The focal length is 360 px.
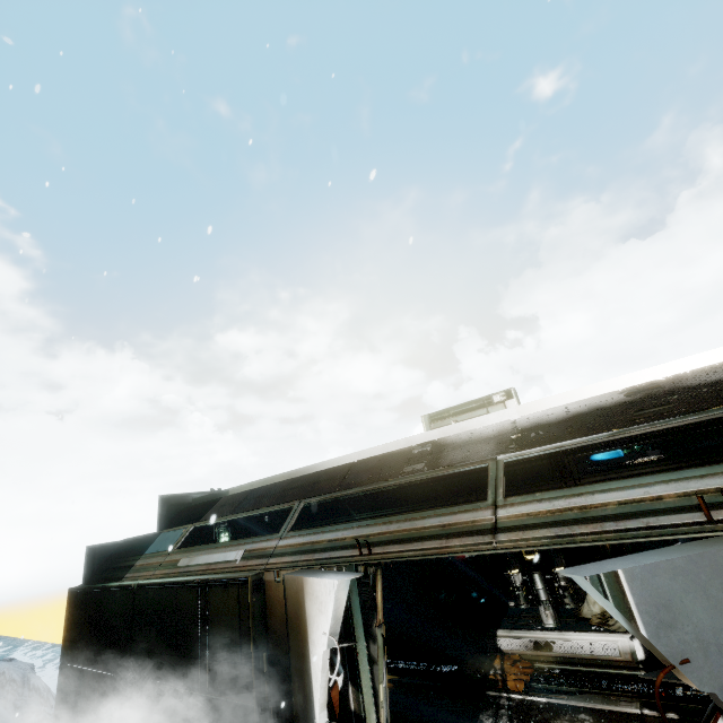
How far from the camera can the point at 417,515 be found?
180 inches

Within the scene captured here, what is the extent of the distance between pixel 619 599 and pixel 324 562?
3584 mm

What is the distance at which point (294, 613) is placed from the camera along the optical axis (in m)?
4.31

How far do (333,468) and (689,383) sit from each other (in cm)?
649

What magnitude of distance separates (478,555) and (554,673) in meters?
3.92

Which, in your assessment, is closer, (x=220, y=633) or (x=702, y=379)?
(x=702, y=379)

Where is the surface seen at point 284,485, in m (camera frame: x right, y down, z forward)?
(-1.92, 3.08, 8.99)

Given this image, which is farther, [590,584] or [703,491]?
[703,491]

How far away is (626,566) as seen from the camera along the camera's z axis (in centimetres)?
227

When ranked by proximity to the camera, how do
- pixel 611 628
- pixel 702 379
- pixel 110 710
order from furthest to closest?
pixel 611 628 → pixel 110 710 → pixel 702 379

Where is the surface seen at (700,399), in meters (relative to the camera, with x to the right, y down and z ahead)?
(4.15, 0.46, 4.41)

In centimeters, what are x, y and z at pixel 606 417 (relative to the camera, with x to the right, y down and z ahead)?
(340, 78, 502)

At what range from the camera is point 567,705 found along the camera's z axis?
6.33 meters

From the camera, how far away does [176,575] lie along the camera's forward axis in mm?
6797

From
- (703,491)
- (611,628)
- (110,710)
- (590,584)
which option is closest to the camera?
(590,584)

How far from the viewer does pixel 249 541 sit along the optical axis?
634 centimetres

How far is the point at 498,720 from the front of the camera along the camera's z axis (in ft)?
20.6

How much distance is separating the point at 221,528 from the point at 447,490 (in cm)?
754

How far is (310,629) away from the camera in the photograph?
396 centimetres

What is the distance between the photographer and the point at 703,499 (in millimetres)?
2799

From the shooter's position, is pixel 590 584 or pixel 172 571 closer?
pixel 590 584

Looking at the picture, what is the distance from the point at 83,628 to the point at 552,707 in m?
9.71

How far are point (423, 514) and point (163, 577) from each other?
220 inches
